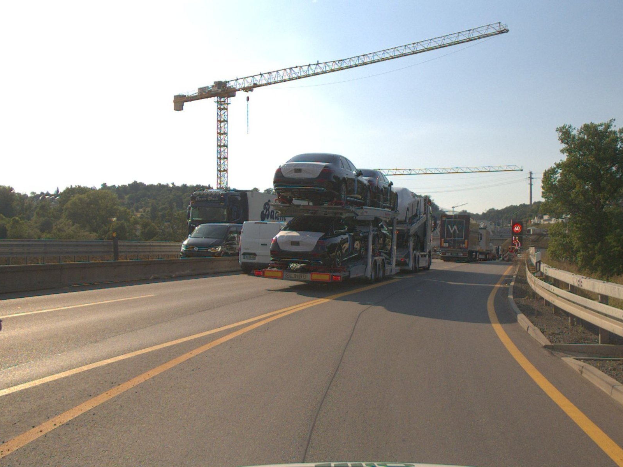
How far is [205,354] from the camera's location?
7973mm

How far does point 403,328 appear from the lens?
10.4 metres

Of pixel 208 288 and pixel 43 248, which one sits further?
pixel 43 248

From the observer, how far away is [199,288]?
56.6ft

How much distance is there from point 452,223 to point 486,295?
1549 inches

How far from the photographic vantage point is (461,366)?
753 cm

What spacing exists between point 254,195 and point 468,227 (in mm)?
24892

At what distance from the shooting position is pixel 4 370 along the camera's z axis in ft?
22.6

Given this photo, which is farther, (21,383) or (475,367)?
(475,367)

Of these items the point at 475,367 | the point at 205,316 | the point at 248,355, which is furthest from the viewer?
the point at 205,316

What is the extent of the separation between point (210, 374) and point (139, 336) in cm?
275

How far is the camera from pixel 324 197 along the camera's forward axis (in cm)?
1782

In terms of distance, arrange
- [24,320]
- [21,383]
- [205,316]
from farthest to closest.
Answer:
[205,316] → [24,320] → [21,383]

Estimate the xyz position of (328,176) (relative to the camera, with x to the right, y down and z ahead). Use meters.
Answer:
(0.46, -1.44, 16.73)

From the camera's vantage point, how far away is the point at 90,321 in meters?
10.4

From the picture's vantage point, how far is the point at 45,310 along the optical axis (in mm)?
11813

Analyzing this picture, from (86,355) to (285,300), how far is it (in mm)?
7179

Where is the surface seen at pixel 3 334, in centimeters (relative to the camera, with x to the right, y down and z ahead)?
(-450, 140, 935)

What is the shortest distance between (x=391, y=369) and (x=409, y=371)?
0.73ft

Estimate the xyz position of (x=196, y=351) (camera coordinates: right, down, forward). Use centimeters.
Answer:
(-146, 143, 803)

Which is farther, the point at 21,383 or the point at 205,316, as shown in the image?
the point at 205,316

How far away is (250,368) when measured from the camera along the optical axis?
23.2 feet

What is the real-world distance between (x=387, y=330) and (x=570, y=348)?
2.75 metres
